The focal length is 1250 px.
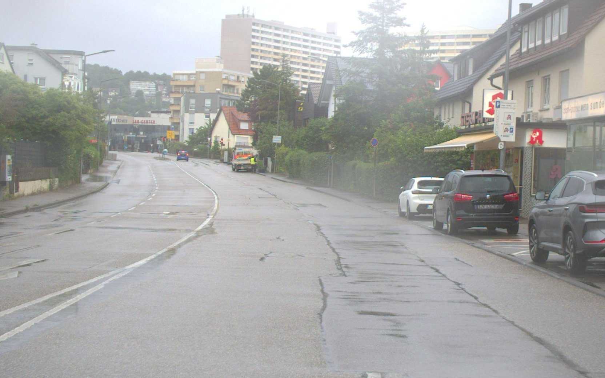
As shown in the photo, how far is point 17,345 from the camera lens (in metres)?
11.0

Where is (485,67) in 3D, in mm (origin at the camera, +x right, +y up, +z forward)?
(10040, 6633, 68191)

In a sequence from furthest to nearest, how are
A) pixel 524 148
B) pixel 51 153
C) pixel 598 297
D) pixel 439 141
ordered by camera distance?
pixel 51 153 → pixel 439 141 → pixel 524 148 → pixel 598 297

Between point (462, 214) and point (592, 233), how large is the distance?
13.6m

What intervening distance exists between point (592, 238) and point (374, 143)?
55750 mm

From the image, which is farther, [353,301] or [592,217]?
[592,217]

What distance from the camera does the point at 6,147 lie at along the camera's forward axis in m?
50.2

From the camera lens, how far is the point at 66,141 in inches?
2691

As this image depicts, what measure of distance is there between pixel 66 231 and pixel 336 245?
7.09 metres

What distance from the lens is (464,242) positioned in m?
29.1

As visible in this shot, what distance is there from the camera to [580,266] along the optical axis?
66.2 ft

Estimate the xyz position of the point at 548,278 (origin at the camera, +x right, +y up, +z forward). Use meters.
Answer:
(3.84, -1.39, 19.41)

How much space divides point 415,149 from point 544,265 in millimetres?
38468

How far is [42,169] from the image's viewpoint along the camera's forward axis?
5737 cm

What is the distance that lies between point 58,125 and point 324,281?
50949 mm

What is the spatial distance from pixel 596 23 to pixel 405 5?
108ft

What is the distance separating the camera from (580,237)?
20340mm

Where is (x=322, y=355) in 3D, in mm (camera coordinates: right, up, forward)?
(178, -1454, 10926)

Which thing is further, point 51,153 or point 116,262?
point 51,153

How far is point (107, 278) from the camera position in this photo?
1782 cm

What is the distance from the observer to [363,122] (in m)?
78.1

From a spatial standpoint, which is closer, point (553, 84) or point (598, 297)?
point (598, 297)

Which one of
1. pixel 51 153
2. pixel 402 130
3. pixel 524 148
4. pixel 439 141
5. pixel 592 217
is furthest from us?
pixel 402 130
